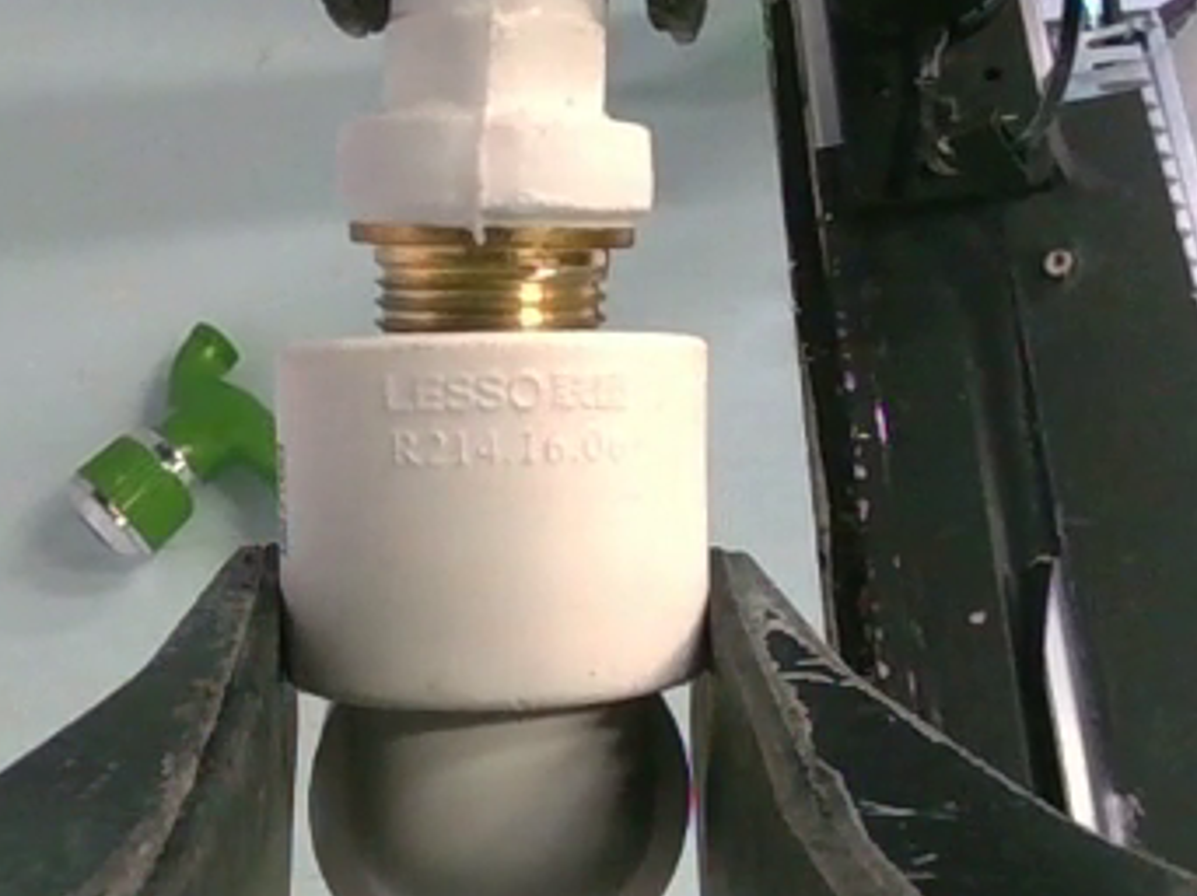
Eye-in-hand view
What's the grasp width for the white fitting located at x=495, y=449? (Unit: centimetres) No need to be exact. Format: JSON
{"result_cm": 3}
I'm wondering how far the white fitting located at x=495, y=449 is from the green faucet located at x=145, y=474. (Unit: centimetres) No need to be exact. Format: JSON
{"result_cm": 42}
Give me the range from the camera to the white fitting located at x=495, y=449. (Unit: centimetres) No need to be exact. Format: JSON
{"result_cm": 11}
